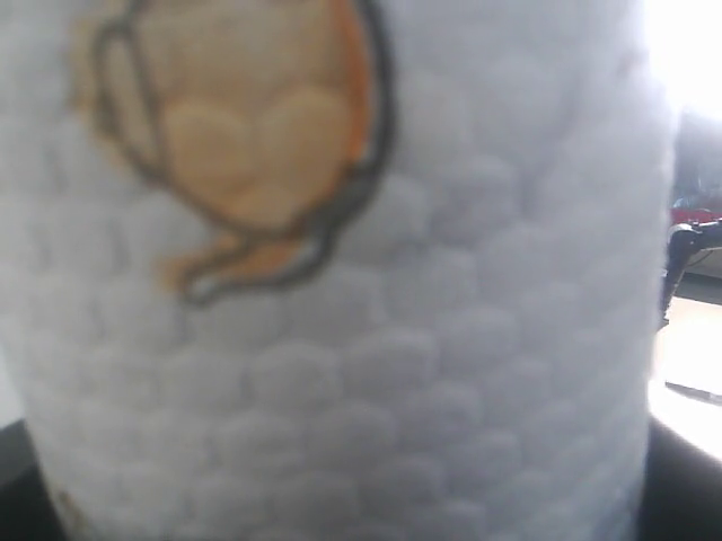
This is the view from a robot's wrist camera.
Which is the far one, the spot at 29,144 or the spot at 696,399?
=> the spot at 696,399
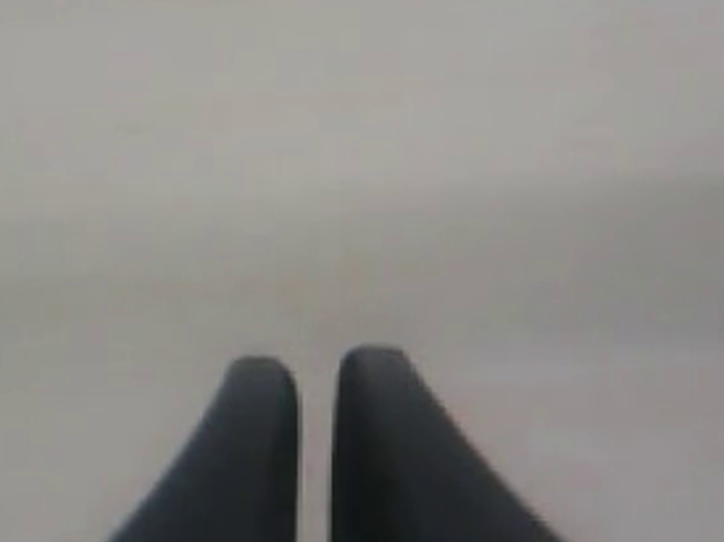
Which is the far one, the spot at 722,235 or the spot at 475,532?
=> the spot at 722,235
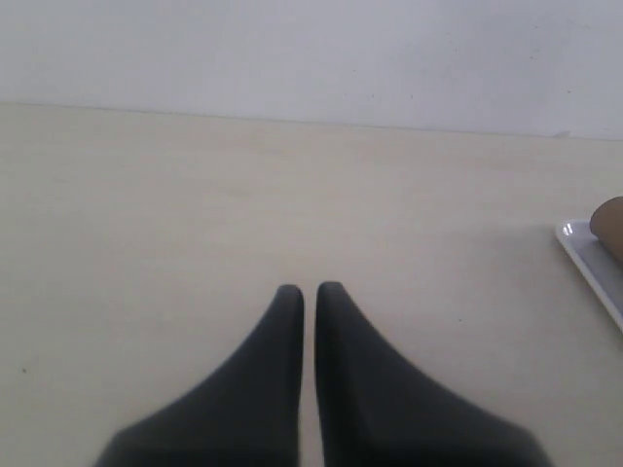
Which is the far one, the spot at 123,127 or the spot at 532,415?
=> the spot at 123,127
